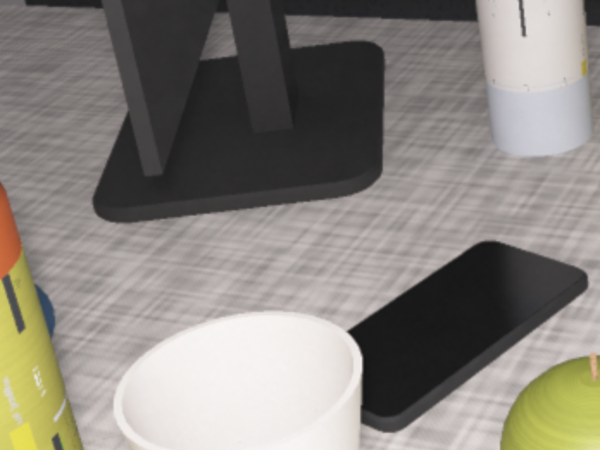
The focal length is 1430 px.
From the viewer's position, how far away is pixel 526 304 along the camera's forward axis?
25.92 inches

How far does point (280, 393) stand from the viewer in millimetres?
566

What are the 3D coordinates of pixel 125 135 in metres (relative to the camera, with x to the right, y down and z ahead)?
(-0.110, -0.057, 0.907)

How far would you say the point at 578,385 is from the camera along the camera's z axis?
0.50 metres

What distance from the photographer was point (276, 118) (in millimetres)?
871

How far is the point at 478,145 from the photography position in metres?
0.83

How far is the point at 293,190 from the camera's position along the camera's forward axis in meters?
0.80

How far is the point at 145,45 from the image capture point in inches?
24.56

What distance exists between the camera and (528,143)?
2.644 feet

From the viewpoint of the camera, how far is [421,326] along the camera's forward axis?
657mm
